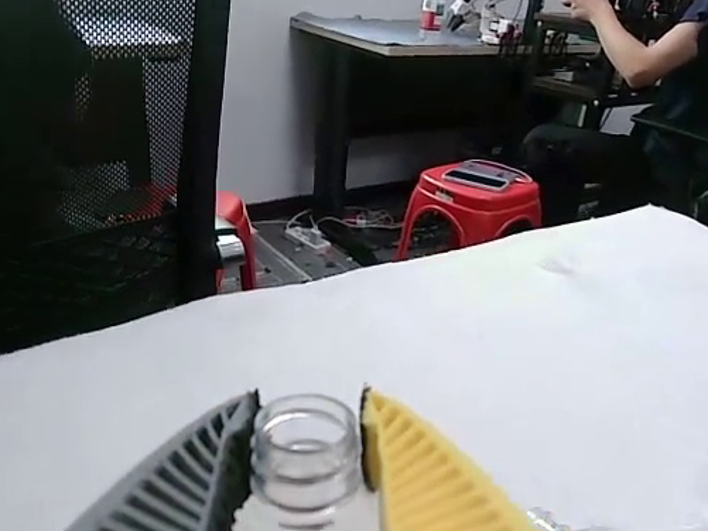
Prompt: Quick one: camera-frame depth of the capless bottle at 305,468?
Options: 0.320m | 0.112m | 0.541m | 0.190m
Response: 0.112m

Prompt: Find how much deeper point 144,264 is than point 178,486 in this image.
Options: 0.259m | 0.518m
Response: 0.518m

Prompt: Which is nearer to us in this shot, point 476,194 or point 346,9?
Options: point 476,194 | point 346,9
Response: point 476,194

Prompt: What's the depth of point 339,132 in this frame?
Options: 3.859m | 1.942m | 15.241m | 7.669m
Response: 1.942m

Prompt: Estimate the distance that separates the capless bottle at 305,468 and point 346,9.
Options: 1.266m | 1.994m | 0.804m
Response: 1.994m

